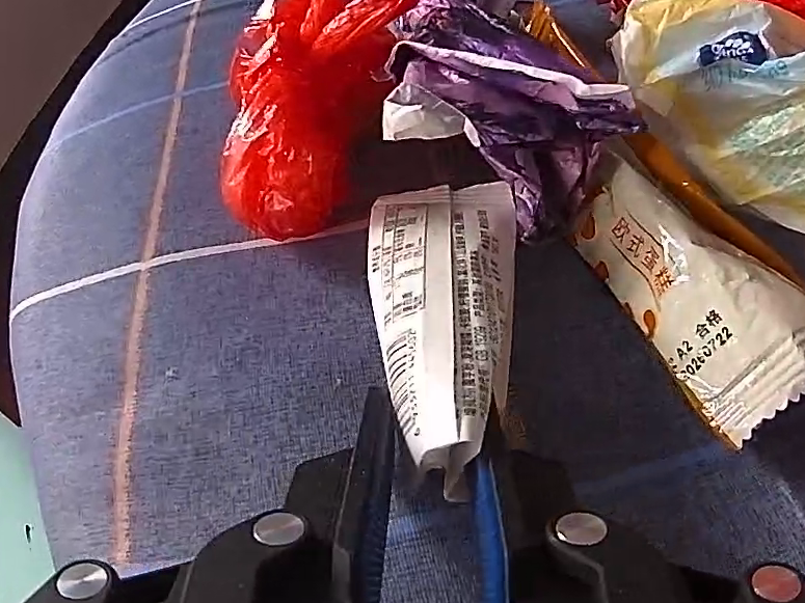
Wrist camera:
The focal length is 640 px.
The white snack wrapper @ (445, 296) is offset from the red plastic bag @ (302, 99), in the camera's directions, by 3.6cm to the right, 4.9cm down and 3.9cm back.
The yellow-white bag @ (801, 119), compared to the white snack wrapper @ (445, 296), appears on the right side in the image.
For the yellow-white bag @ (801, 119) to end up where the purple wrapper @ (510, 99) is, the camera-frame move is 7.2cm to the left, 0.2cm up and 0.5cm forward.
